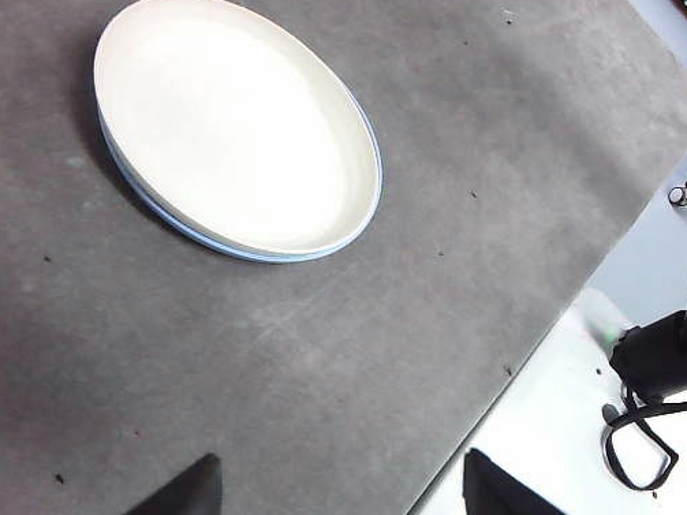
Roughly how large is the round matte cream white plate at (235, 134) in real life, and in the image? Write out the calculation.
Actual size ~ 20.4 cm
Edges: (107, 26), (356, 234)
Size in pixels = sqrt((356 - 107)**2 + (234 - 26)**2) = 324 px
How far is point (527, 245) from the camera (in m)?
0.551
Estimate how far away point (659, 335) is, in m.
0.514
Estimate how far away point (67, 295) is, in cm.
34.5
